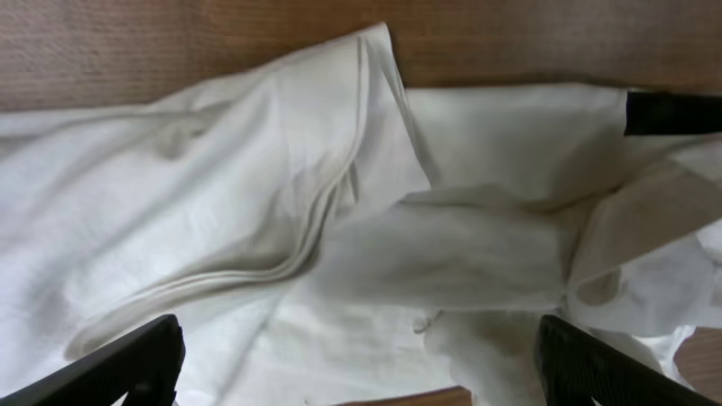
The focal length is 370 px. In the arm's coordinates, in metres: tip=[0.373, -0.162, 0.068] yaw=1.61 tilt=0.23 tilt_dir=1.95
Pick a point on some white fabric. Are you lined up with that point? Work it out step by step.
White fabric: pixel (289, 206)
Going straight down, the gripper lands at: (323, 217)
Gap right in the picture: about -0.014 m
Gap up in the picture: about 0.006 m
Picture right, in the arm's axes = (cos(yaw), sin(yaw)) = (cos(1.61), sin(1.61)) = (-0.039, 0.999)
Picture up, in the arm's axes = (-sin(yaw), cos(yaw)) = (-0.999, -0.039)
Move = gap right * picture right + gap up * picture up = -0.014 * (-0.039, 0.999) + 0.006 * (-0.999, -0.039) = (-0.005, -0.014) m
Target = tip + move = (0.373, -0.162) + (-0.005, -0.014) = (0.368, -0.176) m
Length of the move = sqrt((-0.005)^2 + (-0.014)^2) = 0.015 m
Lined up (within 0.02 m)? 0.015 < 0.02, so yes
